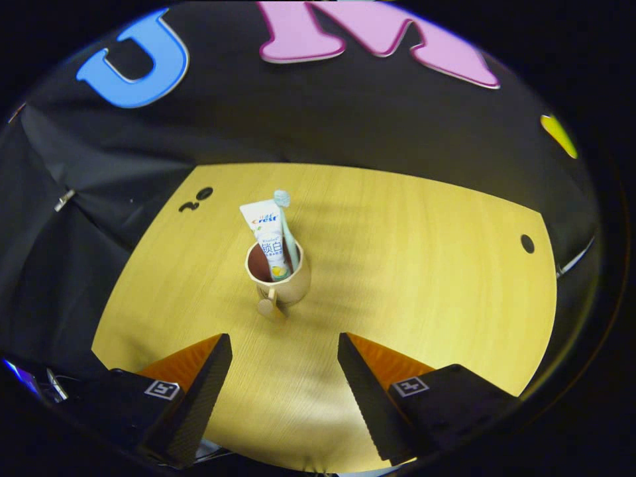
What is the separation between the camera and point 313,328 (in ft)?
1.023

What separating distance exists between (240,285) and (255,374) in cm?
18.7

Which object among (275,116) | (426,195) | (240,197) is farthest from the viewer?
(240,197)

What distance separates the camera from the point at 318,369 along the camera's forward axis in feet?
0.888

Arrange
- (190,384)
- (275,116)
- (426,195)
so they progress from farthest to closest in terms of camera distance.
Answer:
1. (426,195)
2. (275,116)
3. (190,384)

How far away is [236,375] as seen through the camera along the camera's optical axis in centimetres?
26.6

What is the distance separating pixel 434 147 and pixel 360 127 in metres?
0.157

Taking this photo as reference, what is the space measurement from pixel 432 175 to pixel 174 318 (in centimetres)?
67.3

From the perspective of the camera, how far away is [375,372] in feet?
0.297

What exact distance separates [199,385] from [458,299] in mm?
394

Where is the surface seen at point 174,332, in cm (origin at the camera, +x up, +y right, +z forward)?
(-21.4, -27.6, 31.5)

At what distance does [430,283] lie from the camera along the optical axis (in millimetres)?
334

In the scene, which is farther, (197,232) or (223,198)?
(223,198)

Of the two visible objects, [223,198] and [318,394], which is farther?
[223,198]

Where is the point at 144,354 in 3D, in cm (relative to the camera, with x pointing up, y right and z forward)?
(-29.5, -36.7, 28.2)

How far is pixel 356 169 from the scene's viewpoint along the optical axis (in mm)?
515

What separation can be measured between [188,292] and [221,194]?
0.308m

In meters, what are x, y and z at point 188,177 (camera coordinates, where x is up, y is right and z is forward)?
(0.242, -0.429, 0.601)

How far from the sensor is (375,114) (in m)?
0.308

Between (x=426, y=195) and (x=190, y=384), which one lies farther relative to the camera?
(x=426, y=195)

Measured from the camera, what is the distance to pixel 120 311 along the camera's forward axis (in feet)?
1.131

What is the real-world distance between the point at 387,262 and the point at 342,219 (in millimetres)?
134

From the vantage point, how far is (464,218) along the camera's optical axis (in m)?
0.401
